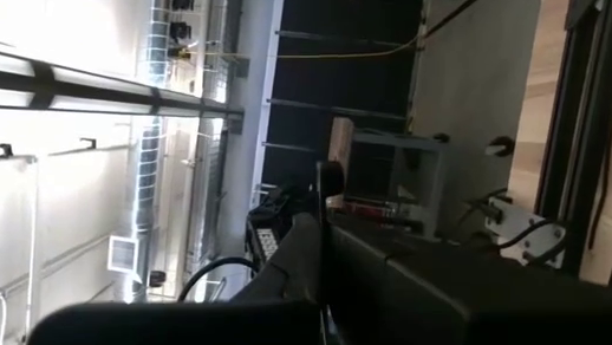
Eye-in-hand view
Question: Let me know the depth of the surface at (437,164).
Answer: approx. 249.3 centimetres

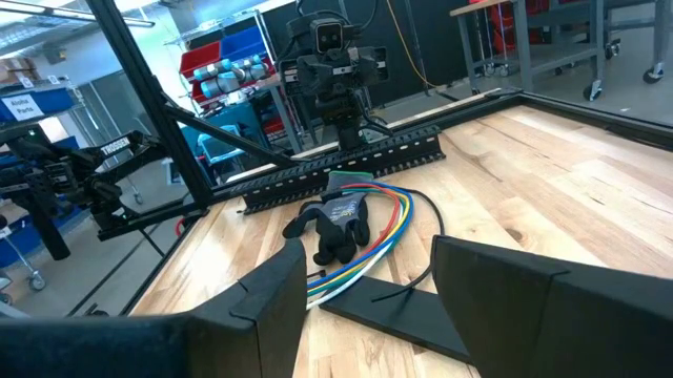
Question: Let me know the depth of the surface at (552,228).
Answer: approx. 34.8 centimetres

